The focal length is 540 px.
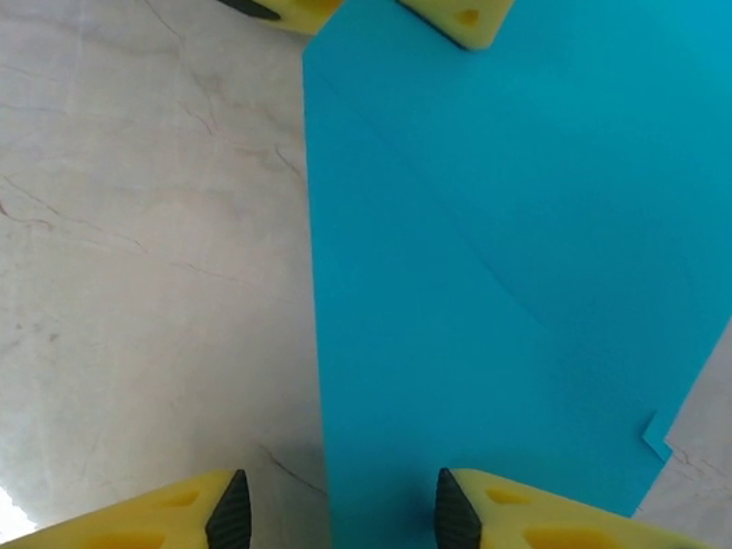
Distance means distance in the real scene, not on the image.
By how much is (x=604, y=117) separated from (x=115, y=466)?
0.393 feet

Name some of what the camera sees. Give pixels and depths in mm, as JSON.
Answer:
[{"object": "paper", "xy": [519, 279], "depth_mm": 110}]

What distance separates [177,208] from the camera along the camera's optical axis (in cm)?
10.8

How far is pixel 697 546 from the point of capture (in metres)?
0.07

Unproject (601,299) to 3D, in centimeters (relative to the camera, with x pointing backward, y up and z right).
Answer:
(-11.4, -0.5, 4.9)

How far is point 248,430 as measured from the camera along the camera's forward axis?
4.05 inches

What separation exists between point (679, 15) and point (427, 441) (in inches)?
4.10

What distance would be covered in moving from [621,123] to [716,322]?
0.05 m

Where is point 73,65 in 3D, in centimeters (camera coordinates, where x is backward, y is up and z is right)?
(-10.8, 4.3, -6.1)

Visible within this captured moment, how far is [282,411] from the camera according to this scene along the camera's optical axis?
4.12 inches

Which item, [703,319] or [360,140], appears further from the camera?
[703,319]

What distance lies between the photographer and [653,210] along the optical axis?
11.7cm

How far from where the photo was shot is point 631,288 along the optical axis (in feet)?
0.38

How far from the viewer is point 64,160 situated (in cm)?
10.5

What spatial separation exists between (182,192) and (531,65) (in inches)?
2.93

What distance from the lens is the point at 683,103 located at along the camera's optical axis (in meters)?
0.12

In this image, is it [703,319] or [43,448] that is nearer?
[43,448]
